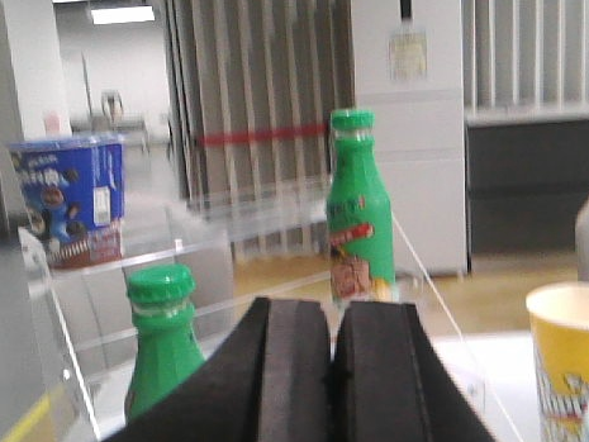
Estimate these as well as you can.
the spot at pixel (255, 357) vs the spot at pixel (53, 152) nearer - The spot at pixel (255, 357)
distance camera to the spot at pixel (185, 371) - 422 mm
the spot at pixel (101, 243) depth (from camera) - 522 mm
more distant of the spot at pixel (232, 402) / the spot at pixel (76, 236) - The spot at pixel (76, 236)
distance from camera to the spot at pixel (176, 269) - 437 mm
straight-line distance the spot at pixel (185, 371) to the spot at pixel (255, 357) - 343 mm
